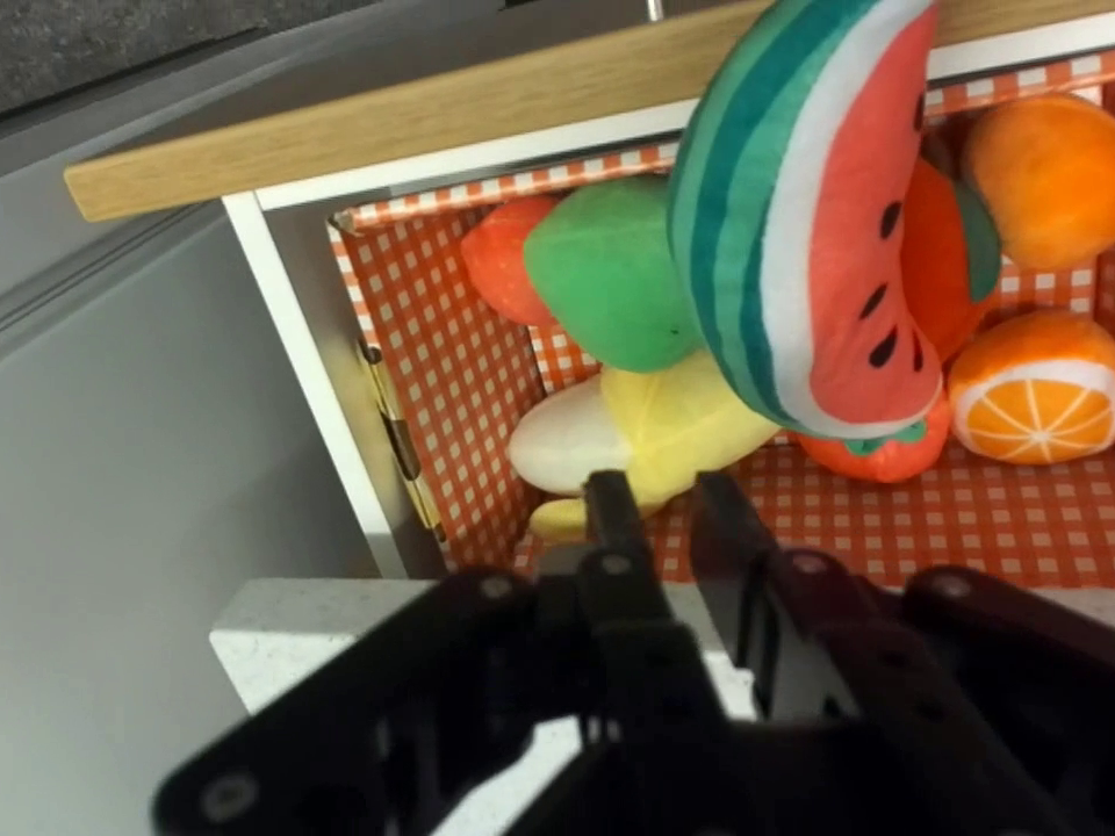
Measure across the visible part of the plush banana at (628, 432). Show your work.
Physical size ≈ 5.7 cm
Edge pixels: (596, 374), (667, 500)
Size in the image = √((667 - 596)² + (500 - 374)²) = 145 px
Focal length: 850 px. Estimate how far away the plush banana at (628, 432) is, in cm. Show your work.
Depth = focal length × physical size / size in the image = 850 × 5.7 / 145 = 33.4 cm
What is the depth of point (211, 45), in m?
0.976
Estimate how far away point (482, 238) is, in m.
0.313
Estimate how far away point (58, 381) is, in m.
0.347
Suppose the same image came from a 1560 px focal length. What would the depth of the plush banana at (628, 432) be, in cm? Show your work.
Depth = focal length × physical size / size in the image = 1560 × 5.7 / 145 = 61.3 cm
